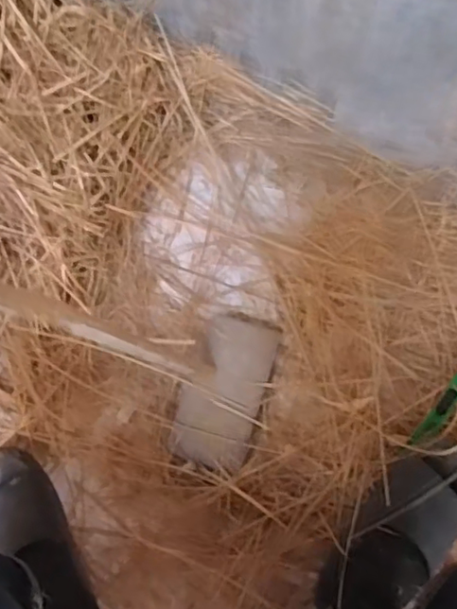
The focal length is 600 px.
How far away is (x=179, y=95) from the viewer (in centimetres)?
96.9

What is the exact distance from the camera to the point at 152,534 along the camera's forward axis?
785mm

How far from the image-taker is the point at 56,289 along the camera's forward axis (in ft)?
2.894

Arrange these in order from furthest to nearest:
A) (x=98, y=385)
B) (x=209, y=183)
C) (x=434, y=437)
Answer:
(x=209, y=183) > (x=98, y=385) > (x=434, y=437)

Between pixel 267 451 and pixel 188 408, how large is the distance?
0.122m

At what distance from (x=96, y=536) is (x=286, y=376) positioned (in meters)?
0.344

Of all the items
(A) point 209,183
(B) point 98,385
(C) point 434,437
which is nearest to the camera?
(C) point 434,437

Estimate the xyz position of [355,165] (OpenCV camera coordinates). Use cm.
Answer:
(20.6, -22.1, 98.1)

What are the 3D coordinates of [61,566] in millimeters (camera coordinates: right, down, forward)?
(-208, 329, 729)

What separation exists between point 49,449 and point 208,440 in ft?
0.754

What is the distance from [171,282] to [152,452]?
270mm

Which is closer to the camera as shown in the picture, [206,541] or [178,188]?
[206,541]

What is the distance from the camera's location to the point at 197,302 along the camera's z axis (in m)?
0.924

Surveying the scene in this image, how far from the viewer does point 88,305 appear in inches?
35.29

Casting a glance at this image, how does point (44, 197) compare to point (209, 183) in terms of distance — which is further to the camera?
point (209, 183)

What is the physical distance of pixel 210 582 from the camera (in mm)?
763

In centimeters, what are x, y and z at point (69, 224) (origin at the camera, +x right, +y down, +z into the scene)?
(-22.8, -11.1, 87.3)

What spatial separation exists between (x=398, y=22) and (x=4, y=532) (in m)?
0.801

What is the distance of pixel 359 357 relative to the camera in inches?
33.78

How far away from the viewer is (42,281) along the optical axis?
2.856 ft

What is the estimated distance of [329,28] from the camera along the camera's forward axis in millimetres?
830

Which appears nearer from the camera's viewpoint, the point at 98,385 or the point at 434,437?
the point at 434,437

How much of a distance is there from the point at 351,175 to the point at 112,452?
0.569 meters
